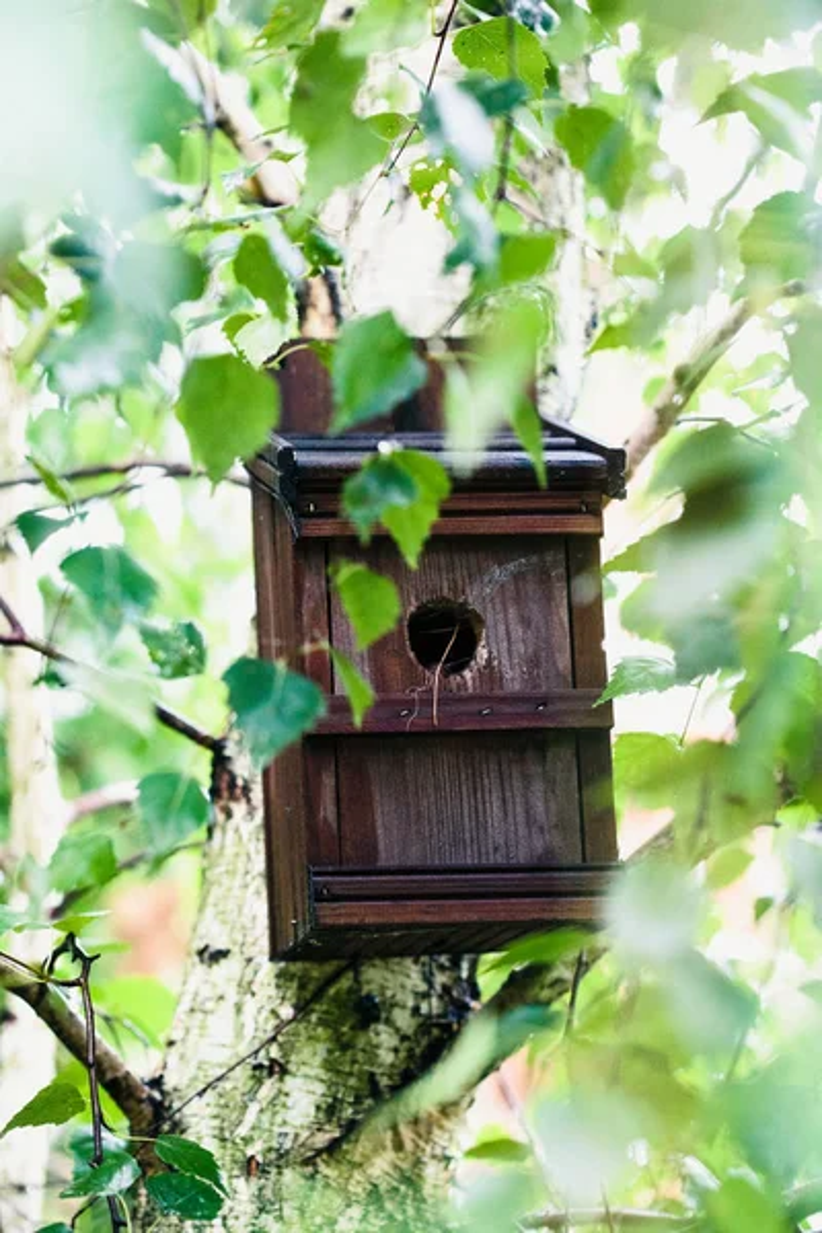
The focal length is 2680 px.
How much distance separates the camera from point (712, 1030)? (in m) About 0.776 m
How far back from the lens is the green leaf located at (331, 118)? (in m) About 0.871 m
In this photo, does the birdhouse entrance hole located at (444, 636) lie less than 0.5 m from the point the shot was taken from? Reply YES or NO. NO
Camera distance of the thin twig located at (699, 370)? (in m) About 1.242 m
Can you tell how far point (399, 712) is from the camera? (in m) About 1.183 m
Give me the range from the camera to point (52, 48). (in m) About 0.755 m
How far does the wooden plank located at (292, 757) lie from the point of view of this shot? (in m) About 1.232 m
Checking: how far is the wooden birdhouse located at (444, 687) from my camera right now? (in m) About 1.200 m
